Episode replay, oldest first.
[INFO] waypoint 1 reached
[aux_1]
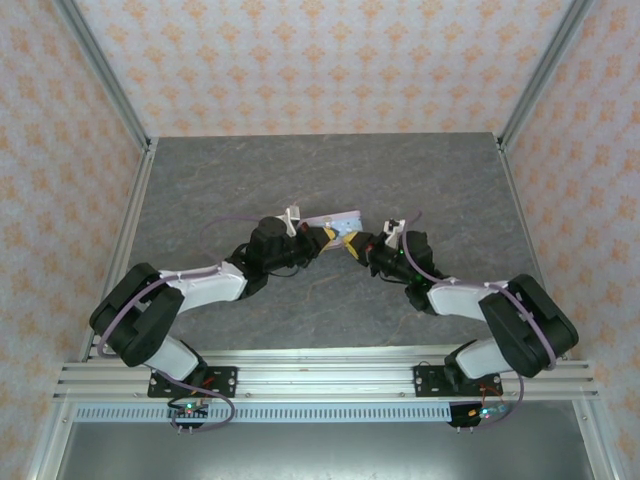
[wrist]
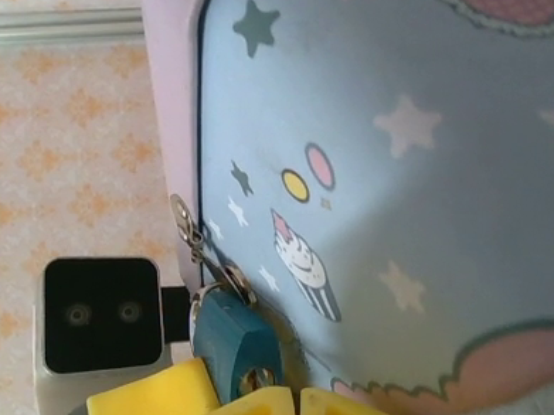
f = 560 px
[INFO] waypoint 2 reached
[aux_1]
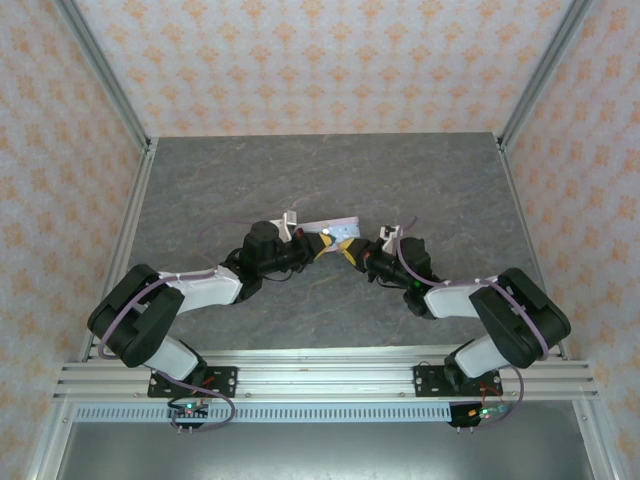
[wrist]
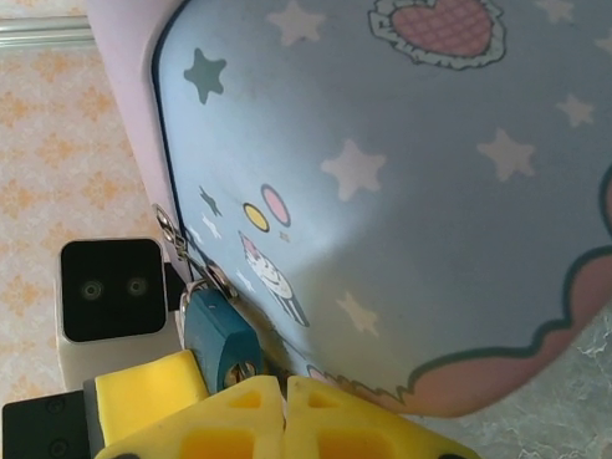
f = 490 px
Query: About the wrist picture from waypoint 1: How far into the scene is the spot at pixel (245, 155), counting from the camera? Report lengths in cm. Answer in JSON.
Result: {"answer_cm": 9.3}
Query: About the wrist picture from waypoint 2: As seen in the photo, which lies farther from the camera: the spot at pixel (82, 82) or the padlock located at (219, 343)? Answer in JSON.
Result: {"answer": "spot at pixel (82, 82)"}
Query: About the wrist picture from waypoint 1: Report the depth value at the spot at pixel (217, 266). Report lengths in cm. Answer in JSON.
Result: {"answer_cm": 12.9}
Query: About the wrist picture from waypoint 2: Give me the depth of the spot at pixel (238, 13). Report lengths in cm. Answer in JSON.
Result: {"answer_cm": 6.8}
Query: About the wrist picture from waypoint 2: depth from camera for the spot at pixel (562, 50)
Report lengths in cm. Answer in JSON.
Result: {"answer_cm": 6.2}
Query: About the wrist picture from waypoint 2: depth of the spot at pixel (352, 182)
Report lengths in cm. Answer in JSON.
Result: {"answer_cm": 6.1}
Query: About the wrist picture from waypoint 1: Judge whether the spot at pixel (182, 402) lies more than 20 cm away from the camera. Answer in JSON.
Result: {"answer": false}
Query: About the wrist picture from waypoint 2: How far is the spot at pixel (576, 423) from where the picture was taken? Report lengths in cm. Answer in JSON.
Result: {"answer_cm": 19.4}
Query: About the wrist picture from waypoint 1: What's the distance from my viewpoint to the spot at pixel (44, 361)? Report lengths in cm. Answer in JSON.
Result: {"answer_cm": 19.1}
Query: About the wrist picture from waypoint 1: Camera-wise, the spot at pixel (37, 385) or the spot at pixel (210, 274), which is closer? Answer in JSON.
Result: {"answer": "spot at pixel (210, 274)"}
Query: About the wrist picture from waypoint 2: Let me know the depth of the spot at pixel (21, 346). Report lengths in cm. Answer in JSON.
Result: {"answer_cm": 67.4}
